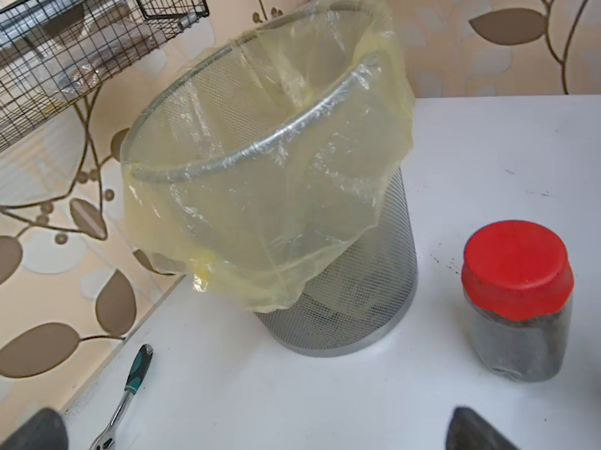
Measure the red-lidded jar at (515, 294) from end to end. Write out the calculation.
Actual size: about 13.2 cm
Endpoints: (506, 377), (524, 221)
Size in the image = sqrt((524 - 506)^2 + (377 - 221)^2) = 157 px
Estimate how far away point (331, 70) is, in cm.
40.5
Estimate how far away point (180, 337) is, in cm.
55.9
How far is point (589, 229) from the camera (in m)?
0.406
